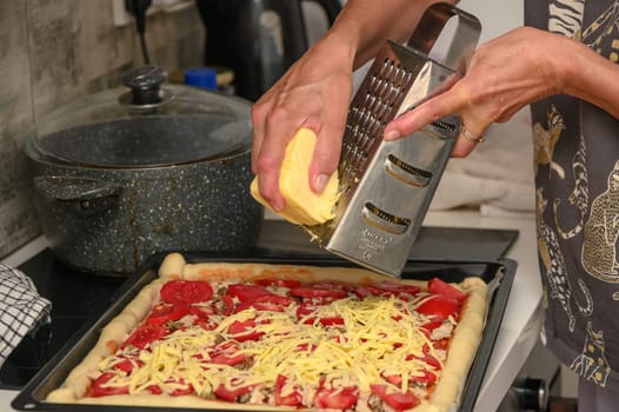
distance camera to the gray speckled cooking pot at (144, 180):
1.94 meters
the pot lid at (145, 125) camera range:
2.07 meters
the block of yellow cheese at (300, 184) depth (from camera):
1.66 meters
